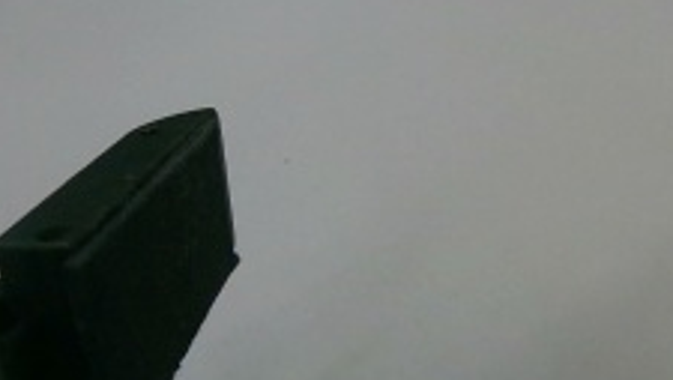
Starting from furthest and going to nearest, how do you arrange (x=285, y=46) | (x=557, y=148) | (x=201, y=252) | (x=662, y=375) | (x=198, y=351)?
(x=285, y=46), (x=557, y=148), (x=198, y=351), (x=662, y=375), (x=201, y=252)

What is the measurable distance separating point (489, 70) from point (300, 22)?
9.1cm

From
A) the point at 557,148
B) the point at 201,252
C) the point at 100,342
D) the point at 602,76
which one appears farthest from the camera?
the point at 602,76

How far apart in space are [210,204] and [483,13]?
21.6 centimetres

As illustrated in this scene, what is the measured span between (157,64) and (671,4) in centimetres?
22.4

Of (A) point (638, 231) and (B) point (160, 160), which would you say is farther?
(A) point (638, 231)

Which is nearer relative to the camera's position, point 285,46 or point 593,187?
point 593,187

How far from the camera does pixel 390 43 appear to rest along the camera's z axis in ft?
0.895

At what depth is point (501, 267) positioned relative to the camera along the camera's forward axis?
0.605ft

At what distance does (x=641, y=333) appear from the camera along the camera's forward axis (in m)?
0.162

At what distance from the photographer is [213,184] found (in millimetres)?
98

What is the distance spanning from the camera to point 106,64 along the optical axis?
289 mm

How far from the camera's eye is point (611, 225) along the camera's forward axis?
0.188 meters

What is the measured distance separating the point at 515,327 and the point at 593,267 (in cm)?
3.1

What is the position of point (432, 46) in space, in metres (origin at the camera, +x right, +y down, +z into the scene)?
(0.040, -0.060, 0.268)

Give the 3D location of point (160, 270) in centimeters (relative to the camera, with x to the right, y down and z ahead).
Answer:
(-2.1, 1.0, 8.5)

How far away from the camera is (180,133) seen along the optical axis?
0.315 ft

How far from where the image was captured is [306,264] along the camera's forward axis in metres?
0.197

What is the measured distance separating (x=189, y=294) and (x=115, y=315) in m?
0.016

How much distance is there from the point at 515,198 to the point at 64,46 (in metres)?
0.213

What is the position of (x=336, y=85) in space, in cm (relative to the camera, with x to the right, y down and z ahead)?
(0.1, -4.1, 25.7)

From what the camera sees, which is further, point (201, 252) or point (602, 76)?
point (602, 76)

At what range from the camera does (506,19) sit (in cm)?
27.4
